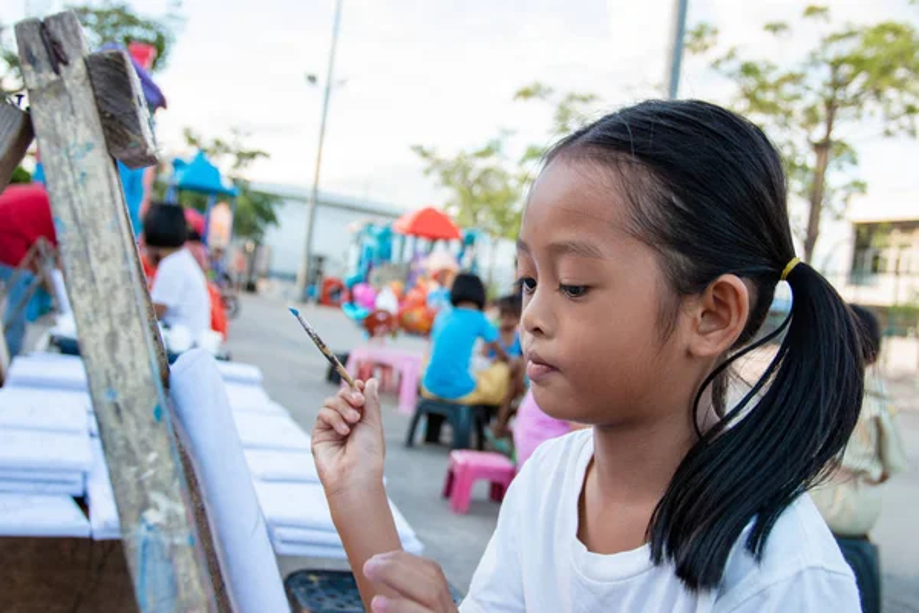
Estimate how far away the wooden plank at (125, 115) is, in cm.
80.5
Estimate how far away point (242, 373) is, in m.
3.471
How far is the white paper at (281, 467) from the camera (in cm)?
221.5
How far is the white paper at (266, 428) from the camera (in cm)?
255.5
